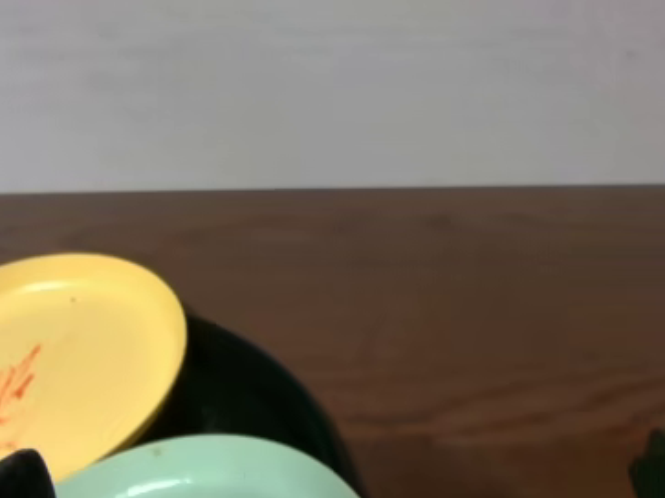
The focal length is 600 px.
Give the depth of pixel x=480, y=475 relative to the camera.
29.8 cm.
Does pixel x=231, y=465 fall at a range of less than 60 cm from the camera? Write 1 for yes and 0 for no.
1
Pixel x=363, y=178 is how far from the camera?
60.9 cm.
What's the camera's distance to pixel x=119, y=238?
52.4 cm.
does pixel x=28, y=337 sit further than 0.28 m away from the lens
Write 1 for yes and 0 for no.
1
